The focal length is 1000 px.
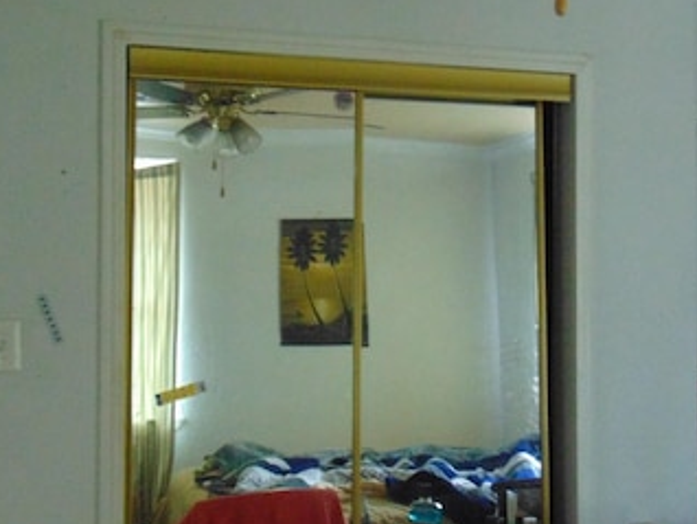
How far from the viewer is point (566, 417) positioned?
9.94 ft

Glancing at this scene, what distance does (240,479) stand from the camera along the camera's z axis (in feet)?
9.33

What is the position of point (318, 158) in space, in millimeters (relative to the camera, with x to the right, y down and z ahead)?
(-87, -302, 2944)

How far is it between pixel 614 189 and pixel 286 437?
1237 millimetres

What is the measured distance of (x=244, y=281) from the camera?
9.65ft

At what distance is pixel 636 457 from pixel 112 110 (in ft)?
6.03

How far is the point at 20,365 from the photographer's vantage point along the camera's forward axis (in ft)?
8.36

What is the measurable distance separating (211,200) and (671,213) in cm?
140

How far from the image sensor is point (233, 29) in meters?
2.72

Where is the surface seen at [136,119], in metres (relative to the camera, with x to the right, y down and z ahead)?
(-0.57, -0.39, 2.73)

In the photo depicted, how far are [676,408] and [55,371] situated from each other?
6.02 feet

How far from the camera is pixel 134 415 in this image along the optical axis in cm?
273

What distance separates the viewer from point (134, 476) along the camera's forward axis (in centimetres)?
272

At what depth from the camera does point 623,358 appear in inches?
119

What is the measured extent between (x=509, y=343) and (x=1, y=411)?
150 centimetres

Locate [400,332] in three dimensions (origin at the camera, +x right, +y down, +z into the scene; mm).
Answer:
(156, 212, 3018)

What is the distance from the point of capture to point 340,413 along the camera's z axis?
9.57 feet

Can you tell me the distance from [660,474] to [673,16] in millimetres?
1417
